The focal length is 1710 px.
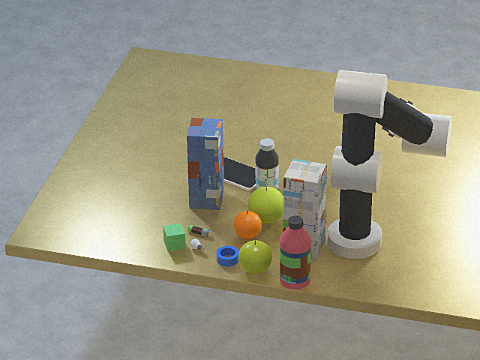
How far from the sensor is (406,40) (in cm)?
557.0

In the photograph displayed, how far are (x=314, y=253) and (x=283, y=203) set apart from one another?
0.431 ft

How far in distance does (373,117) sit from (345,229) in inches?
10.63

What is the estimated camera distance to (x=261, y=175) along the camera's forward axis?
3721mm

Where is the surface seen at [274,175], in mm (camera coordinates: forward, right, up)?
(3725, 76, 9)

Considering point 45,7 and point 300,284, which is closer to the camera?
point 300,284

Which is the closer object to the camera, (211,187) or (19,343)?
(211,187)

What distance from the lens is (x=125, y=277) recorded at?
4.55 metres

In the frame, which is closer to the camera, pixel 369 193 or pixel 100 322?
pixel 369 193

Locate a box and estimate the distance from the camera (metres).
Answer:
[307,199], 3.486 metres

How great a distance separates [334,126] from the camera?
13.091 feet

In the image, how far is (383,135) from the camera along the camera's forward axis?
3.96m

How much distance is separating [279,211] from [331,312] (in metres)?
0.84

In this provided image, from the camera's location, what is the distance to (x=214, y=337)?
4.34m

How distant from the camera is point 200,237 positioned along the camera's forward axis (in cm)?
363.8

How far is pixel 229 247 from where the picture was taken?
357.6 centimetres

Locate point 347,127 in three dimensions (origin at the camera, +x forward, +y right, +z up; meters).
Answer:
(3.433, 0.216, 0.105)

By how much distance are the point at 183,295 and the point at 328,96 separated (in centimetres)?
72.8
